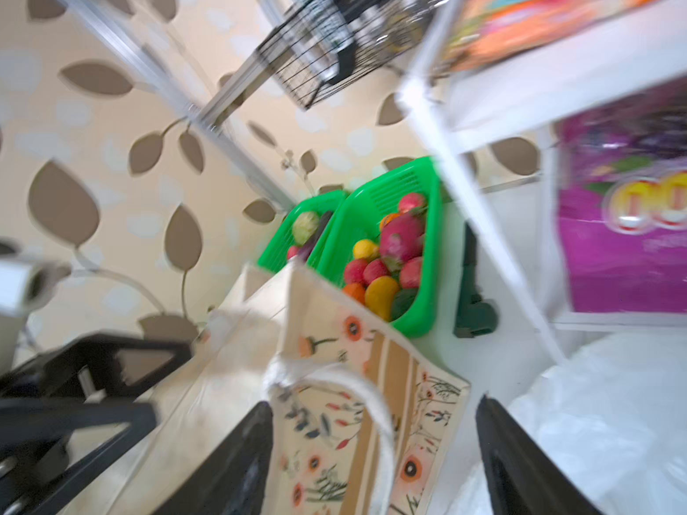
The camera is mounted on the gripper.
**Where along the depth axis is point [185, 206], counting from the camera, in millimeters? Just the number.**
774

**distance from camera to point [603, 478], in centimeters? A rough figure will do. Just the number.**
20

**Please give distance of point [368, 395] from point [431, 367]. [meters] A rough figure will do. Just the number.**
0.20

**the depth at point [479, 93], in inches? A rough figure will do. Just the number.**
5

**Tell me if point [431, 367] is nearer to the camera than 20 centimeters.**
No

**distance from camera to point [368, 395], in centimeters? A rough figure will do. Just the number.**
24

